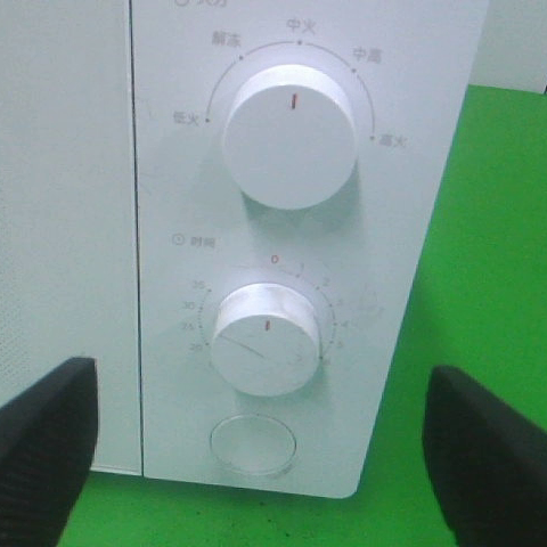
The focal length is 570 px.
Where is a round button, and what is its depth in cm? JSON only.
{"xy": [254, 446], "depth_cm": 23.6}
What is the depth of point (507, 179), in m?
0.623
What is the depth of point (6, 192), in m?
0.187
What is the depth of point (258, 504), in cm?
26.2
